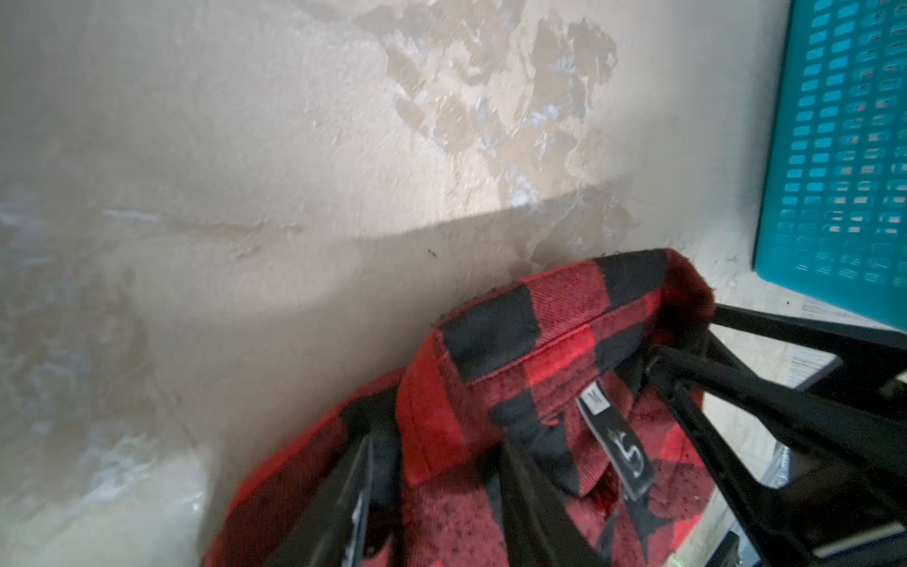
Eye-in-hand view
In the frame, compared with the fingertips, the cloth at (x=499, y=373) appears higher.
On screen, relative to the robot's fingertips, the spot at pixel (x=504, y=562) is lower.
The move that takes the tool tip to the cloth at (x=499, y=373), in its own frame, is 2.2cm to the right, 1.2cm up and 2.0cm forward.
